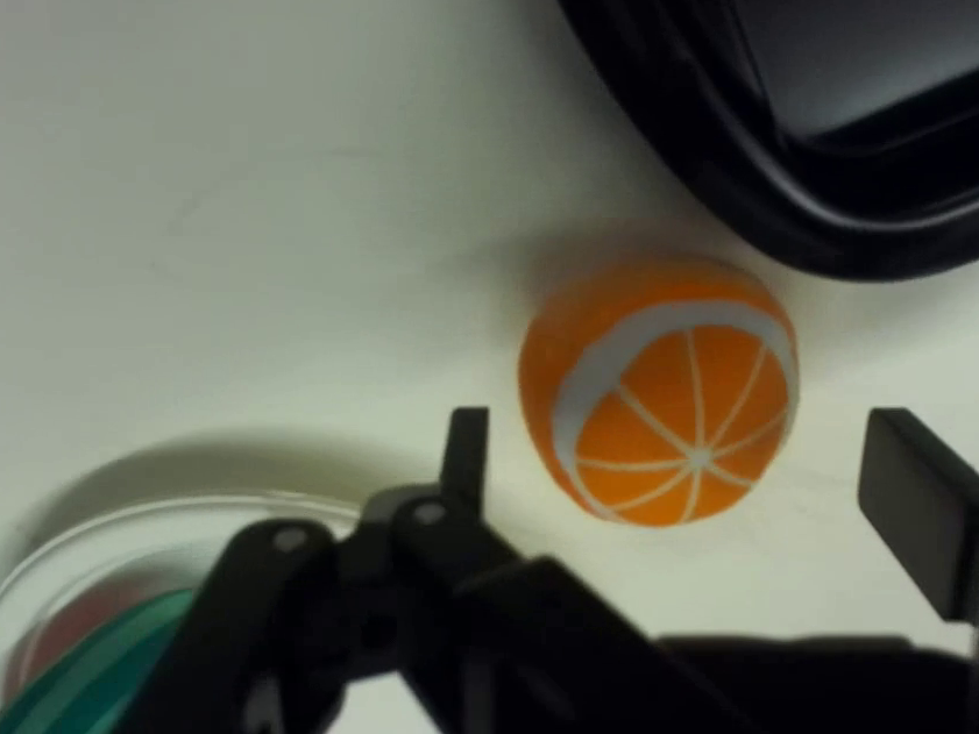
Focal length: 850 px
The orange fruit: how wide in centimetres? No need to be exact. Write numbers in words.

Five centimetres

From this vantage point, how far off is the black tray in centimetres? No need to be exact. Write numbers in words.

Sixteen centimetres

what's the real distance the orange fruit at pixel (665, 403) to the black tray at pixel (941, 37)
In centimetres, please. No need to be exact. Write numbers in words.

Nine centimetres

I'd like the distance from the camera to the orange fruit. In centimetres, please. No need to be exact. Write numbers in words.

Sixteen centimetres

